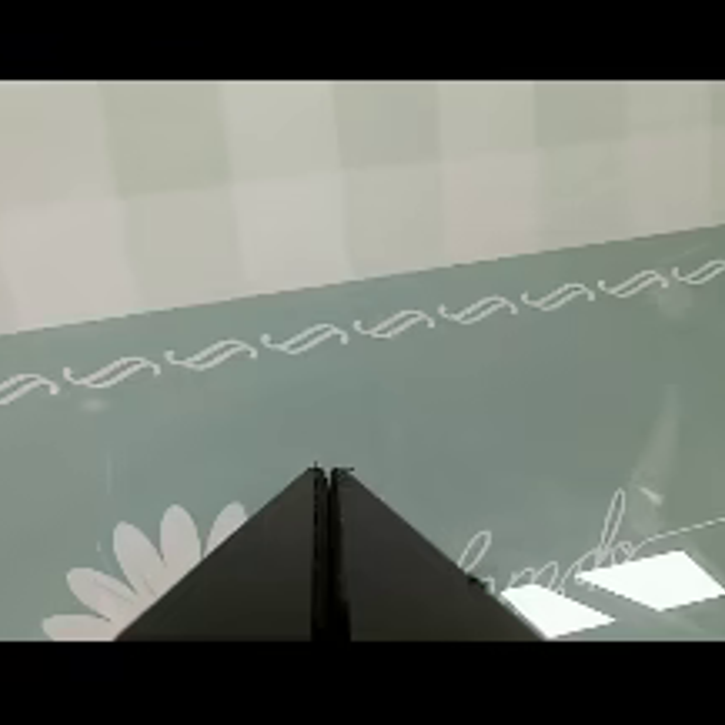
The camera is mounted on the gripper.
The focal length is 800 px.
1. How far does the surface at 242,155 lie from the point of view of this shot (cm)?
28.0 centimeters
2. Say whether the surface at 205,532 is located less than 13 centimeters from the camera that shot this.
no
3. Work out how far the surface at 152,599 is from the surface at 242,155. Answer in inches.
6.5 inches
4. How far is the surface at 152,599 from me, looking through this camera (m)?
0.296 meters
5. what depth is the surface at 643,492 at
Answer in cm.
35.7 centimeters
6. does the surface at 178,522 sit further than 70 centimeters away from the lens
no
